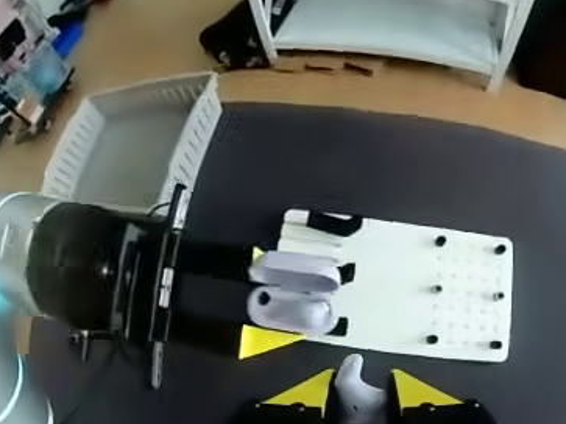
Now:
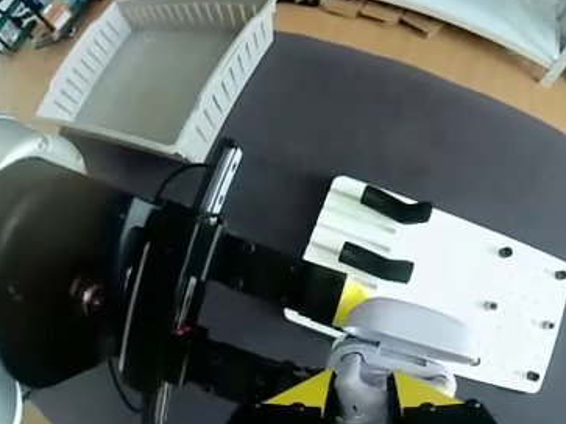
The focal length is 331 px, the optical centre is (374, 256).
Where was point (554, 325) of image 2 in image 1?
[504, 295]
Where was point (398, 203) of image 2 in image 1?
[337, 220]
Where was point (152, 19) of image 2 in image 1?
[121, 109]
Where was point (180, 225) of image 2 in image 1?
[158, 240]
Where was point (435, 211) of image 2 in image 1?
[366, 219]
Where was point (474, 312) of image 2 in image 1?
[421, 297]
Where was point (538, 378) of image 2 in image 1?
[502, 345]
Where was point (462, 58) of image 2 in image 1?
[409, 86]
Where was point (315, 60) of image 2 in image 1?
[257, 120]
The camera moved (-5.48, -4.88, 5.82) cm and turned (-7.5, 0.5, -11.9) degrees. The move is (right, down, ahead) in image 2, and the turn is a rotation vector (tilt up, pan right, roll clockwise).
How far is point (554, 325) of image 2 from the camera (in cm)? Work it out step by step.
Same point in image 1: (504, 295)
Lens distortion: too large to triangulate
Depth by eye ~ 32.8 cm
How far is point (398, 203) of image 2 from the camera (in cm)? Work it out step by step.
Same point in image 1: (337, 220)
Lens distortion: small
Without the rotation = (337, 220) rotated by (7.5, -0.5, 11.9) degrees = (346, 168)
Parallax in x = 346 - 398 = -52 px
Pixels from centre = 346 - 374 = -28 px
Depth = (focal length * move right - pixels from centre * move ahead) / parallax = (331 * (-5.48) - (-28) * 5.82) / (-52) = (-1813.88 - (-162.96)) / (-52) = -1650.92 / (-52) = 31.7 cm
